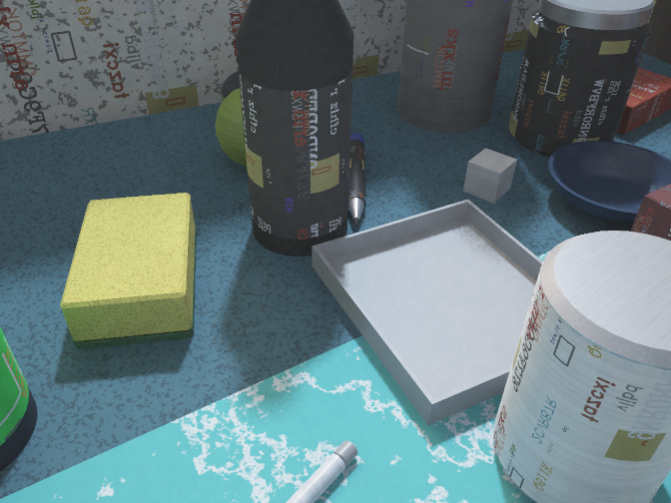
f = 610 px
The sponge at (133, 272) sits 34.2 centimetres from the camera.
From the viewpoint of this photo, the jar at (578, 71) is 46.4 centimetres away.
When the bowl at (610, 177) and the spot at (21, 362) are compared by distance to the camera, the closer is the spot at (21, 362).
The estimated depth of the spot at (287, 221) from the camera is 39.3 centimetres.
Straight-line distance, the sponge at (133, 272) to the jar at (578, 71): 35.4 centimetres.
